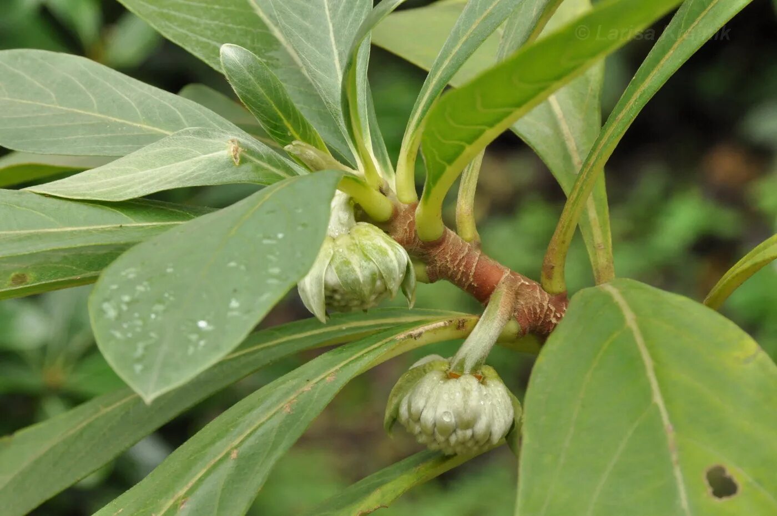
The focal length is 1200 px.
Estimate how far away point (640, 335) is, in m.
0.23
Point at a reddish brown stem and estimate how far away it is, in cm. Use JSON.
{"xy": [476, 273], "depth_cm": 27.0}
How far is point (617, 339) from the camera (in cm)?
22.8
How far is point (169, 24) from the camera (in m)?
0.31
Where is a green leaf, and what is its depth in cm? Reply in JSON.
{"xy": [178, 167], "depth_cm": 24.4}
